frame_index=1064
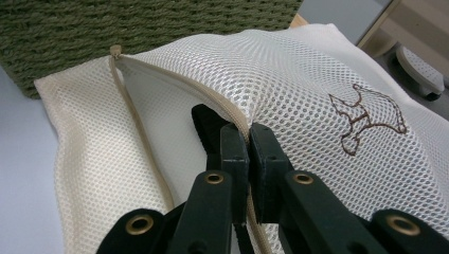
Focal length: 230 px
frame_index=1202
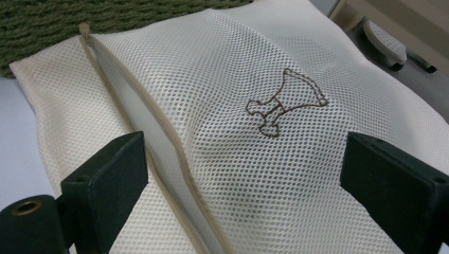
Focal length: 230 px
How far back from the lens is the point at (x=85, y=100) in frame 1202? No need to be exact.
around 241 mm
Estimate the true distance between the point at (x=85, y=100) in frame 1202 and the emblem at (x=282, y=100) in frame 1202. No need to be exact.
around 202 mm
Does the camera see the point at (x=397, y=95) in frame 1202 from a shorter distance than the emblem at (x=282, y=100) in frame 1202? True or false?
false
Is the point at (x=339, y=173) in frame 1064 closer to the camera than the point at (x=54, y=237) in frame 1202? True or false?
false
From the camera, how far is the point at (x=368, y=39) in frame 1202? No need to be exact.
around 1626 mm
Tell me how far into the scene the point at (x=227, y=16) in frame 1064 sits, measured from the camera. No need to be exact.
around 291 mm
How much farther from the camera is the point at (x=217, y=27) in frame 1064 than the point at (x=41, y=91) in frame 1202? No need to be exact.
65 mm
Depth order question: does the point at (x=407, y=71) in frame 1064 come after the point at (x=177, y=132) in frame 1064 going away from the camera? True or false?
true
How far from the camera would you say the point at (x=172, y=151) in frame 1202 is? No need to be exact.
around 218 mm
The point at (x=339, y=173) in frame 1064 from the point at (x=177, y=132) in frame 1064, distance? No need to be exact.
around 158 mm
